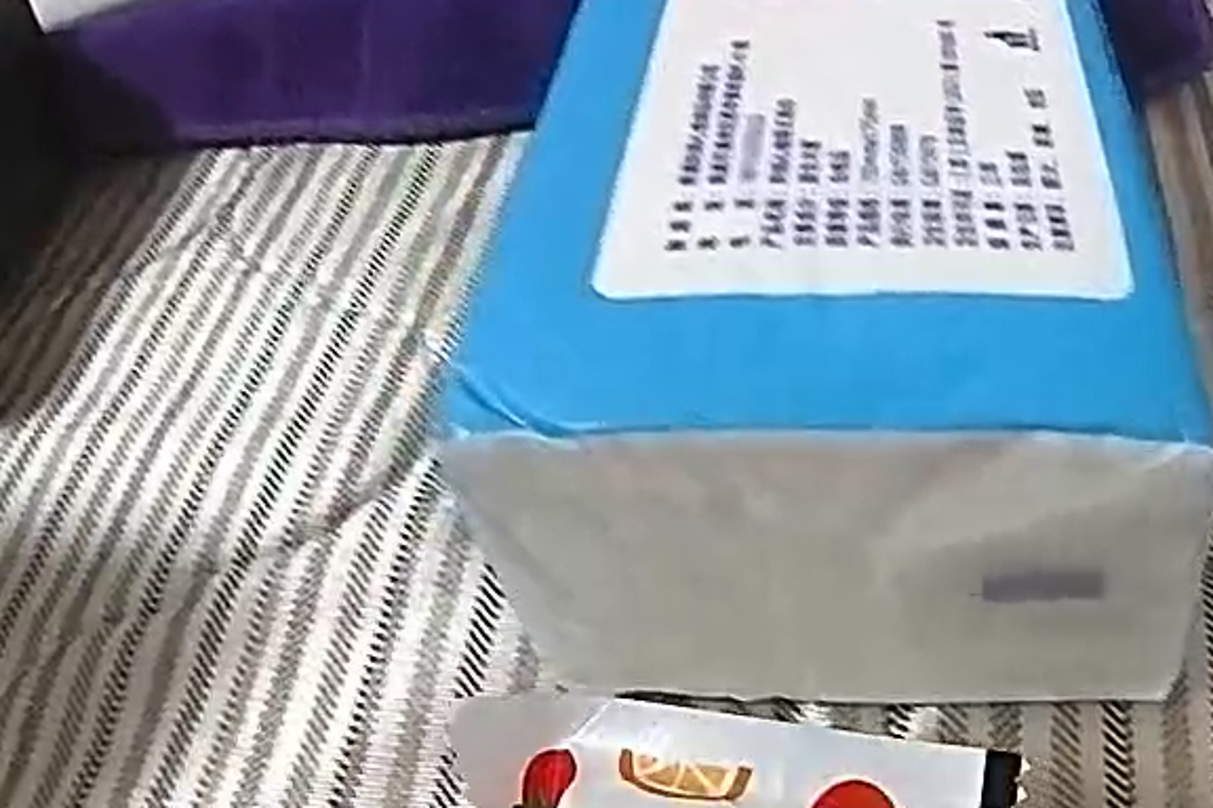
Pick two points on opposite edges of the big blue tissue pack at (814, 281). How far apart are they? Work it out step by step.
True size ≈ 8.5 cm
Edges: (476, 281), (1176, 281)
Size in the image = 1176 - 476 = 700 px
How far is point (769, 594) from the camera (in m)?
0.16
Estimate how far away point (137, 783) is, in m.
0.19
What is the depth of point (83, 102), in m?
0.29
